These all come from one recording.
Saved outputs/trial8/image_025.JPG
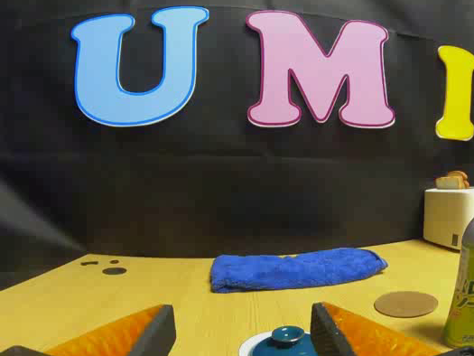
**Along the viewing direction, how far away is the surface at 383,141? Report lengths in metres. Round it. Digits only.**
0.65

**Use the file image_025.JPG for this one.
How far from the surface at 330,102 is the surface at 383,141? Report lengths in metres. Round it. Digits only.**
0.18

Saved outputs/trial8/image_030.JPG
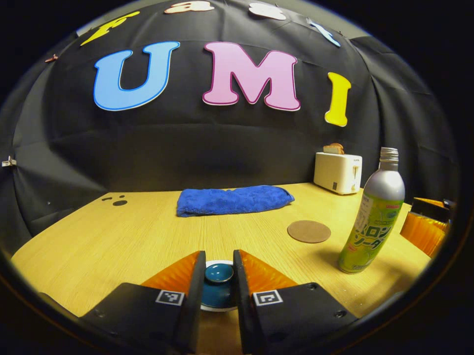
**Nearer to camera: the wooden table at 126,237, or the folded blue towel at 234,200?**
wooden table

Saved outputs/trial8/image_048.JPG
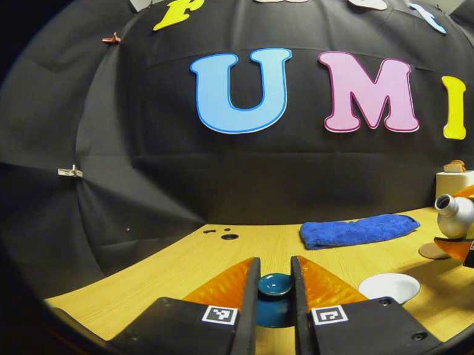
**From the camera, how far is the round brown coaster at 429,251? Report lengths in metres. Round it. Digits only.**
0.23

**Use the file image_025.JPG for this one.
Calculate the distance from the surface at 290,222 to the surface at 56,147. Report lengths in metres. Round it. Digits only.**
0.60

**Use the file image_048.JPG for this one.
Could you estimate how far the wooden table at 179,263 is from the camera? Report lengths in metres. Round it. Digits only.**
0.40

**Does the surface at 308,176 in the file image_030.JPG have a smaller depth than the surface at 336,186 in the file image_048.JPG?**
No.

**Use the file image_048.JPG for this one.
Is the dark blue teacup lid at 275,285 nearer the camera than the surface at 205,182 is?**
Yes.

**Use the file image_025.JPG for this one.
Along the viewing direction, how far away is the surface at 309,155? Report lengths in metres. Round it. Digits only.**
0.65

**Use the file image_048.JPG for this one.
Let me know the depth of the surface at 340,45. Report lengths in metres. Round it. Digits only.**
0.46

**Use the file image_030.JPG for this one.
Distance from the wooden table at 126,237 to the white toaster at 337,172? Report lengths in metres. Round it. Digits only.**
0.67

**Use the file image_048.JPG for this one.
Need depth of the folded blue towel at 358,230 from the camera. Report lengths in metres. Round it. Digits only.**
0.44

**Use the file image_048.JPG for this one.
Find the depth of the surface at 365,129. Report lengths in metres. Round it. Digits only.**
0.51

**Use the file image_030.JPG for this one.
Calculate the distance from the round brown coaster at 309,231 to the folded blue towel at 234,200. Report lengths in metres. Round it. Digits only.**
0.24

